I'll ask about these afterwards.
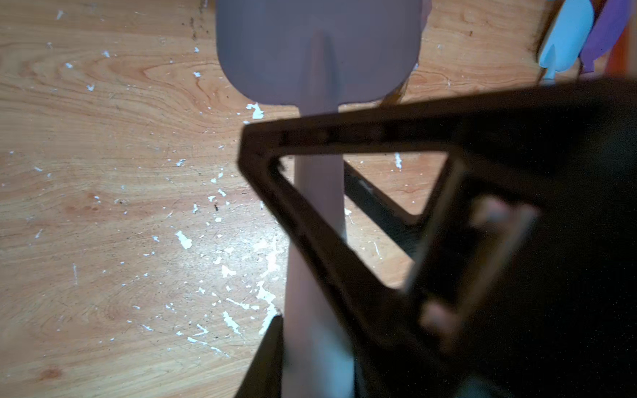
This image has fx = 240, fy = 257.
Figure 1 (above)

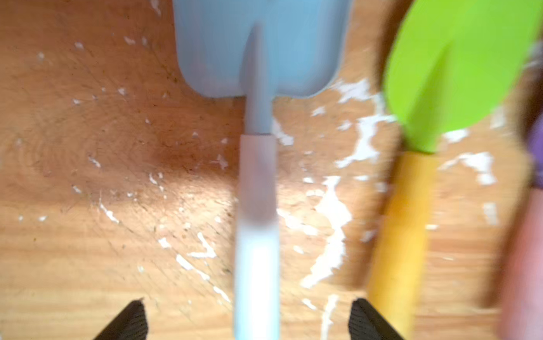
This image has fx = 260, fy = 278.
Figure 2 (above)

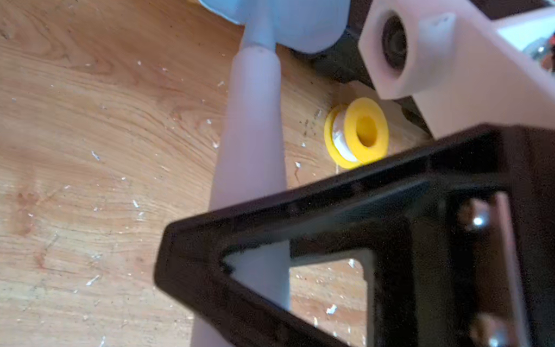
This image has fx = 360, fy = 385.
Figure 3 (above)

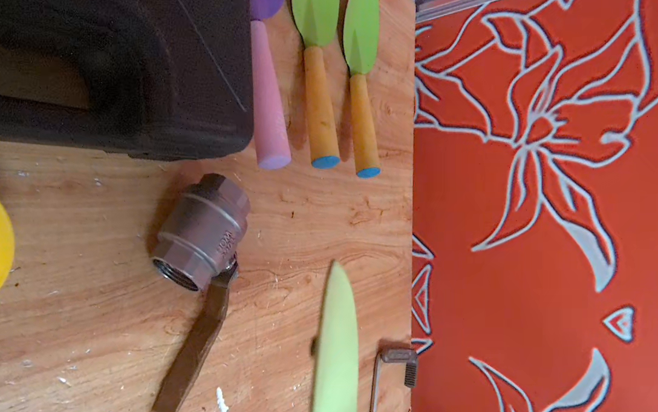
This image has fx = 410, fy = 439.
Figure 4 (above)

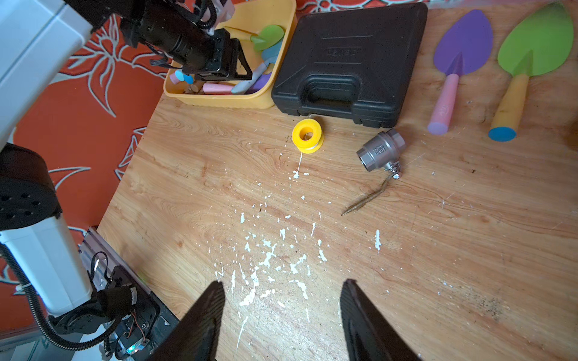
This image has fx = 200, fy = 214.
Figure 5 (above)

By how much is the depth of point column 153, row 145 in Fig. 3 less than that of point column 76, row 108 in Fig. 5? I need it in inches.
11.9 in
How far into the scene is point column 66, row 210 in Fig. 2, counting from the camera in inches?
~4.7 in
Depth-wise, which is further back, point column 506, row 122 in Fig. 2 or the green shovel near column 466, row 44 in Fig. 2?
point column 506, row 122 in Fig. 2
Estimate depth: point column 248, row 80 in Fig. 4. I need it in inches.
~9.2 in
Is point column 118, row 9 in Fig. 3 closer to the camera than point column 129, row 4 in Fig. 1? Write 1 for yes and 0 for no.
0
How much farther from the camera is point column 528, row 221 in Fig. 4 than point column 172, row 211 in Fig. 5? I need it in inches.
3.7 in
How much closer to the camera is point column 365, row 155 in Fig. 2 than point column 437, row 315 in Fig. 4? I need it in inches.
20.8 in
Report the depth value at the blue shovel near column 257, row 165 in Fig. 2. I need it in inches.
~4.7 in
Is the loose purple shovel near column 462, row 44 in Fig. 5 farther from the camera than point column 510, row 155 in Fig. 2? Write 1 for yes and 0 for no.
1
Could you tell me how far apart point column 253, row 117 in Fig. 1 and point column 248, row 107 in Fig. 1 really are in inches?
~0.4 in
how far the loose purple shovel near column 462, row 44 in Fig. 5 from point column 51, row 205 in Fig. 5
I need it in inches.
~26.7 in
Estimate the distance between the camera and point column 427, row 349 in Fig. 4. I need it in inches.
~26.9 in
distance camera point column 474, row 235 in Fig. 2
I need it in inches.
~7.3 in
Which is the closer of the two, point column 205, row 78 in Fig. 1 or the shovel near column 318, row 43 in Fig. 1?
the shovel near column 318, row 43 in Fig. 1
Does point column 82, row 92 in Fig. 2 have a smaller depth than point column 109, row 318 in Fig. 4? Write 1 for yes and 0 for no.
1
